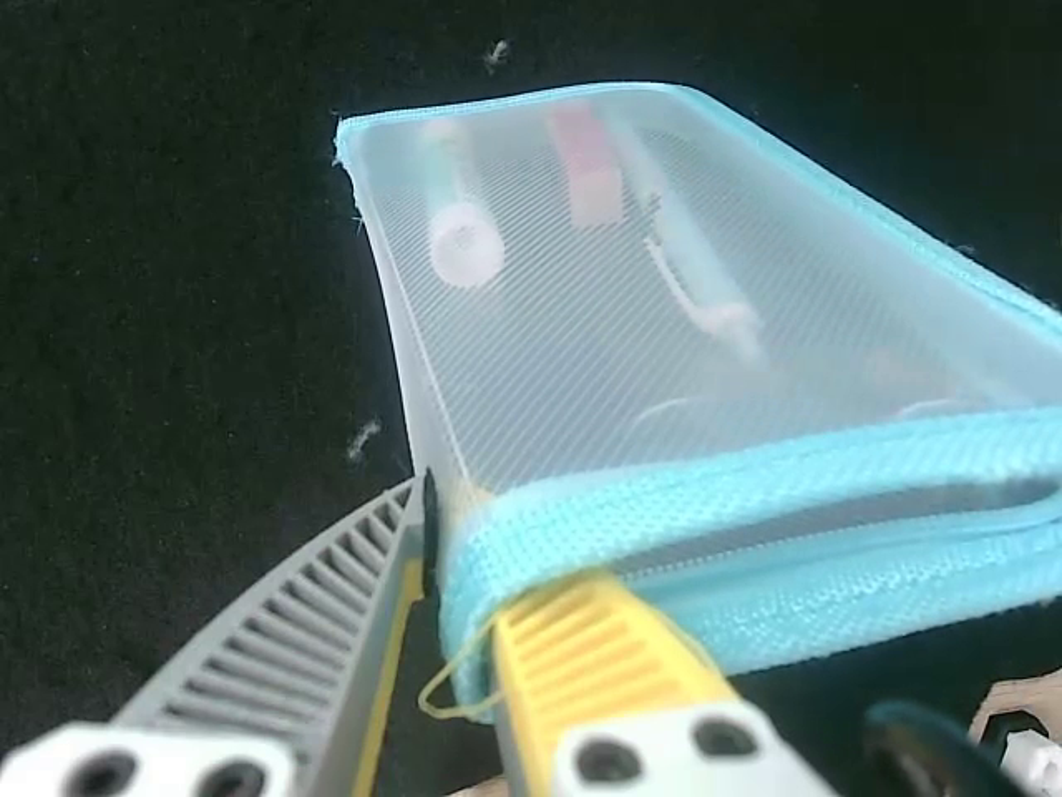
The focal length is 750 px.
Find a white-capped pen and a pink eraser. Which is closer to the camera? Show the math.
White-capped pen: at (462, 233), depth ≈ 23.1 cm
Pink eraser: at (586, 165), depth ≈ 25.7 cm
Comparison: 23.1 < 25.7
Closer: white-capped pen
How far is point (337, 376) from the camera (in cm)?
27.7
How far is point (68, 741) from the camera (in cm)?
7.1
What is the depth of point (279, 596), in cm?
9.9
